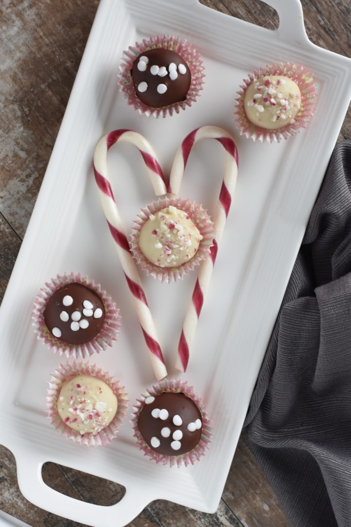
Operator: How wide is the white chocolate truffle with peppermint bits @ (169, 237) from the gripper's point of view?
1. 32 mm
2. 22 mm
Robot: 1. 32 mm
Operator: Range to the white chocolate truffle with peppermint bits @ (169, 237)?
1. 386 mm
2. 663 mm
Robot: 1. 386 mm
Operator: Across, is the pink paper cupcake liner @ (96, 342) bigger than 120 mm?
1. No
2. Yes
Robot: 1. No
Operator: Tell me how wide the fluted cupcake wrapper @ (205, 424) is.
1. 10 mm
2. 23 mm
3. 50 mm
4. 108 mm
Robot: 3. 50 mm
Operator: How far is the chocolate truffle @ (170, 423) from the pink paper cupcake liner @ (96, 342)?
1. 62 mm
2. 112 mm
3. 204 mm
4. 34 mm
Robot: 1. 62 mm
